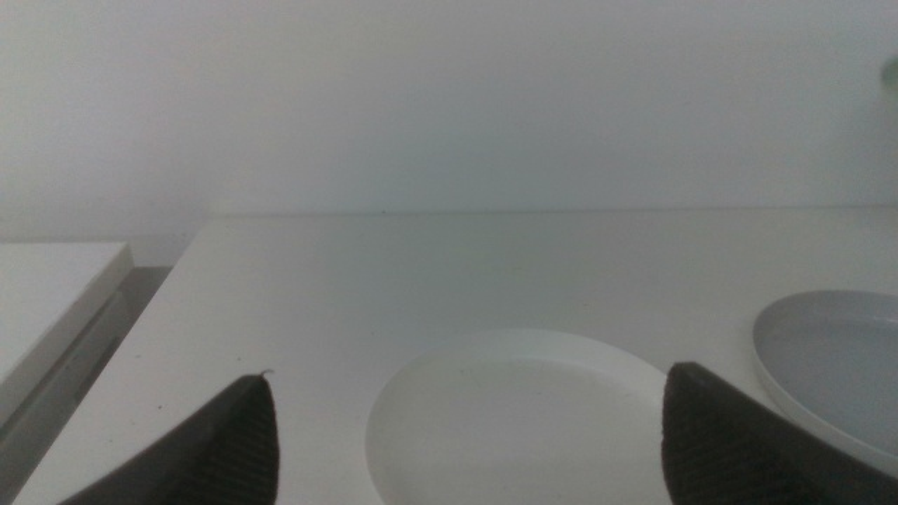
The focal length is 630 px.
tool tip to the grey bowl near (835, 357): 40.9 cm.
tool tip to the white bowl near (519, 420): 27.1 cm.
